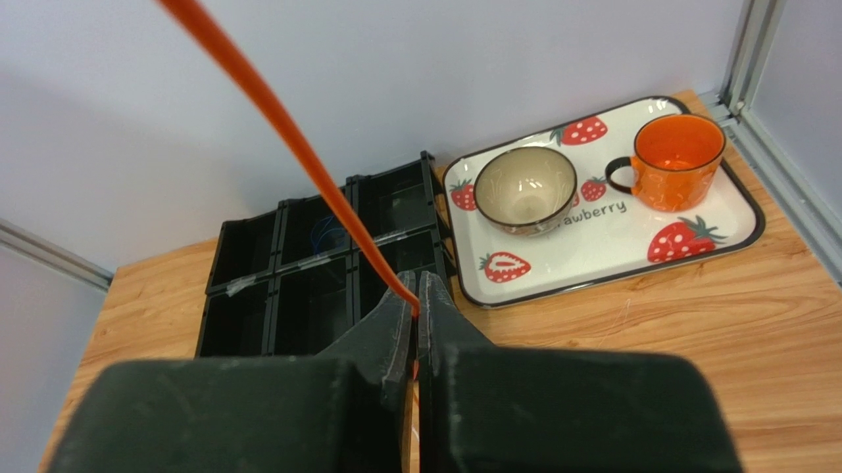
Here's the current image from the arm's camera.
If the robot picked up the orange mug, which horizontal direction would it need to carry it to reach the bowl at column 524, row 187? Left.
Would you say the bowl at column 524, row 187 is narrower than 3 in? No.
Compared to the strawberry-print tray at column 613, row 237, which way vertically is the orange mug in the image, down or up? Up.
In which direction, left or right, would the strawberry-print tray at column 613, row 237 need to slide to be horizontally centred in this wrist-camera image? Left.
